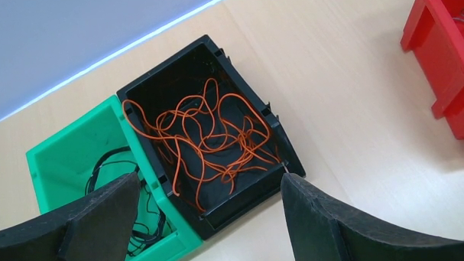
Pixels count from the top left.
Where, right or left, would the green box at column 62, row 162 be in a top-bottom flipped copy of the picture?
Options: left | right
left
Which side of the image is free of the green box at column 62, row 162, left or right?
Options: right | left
right
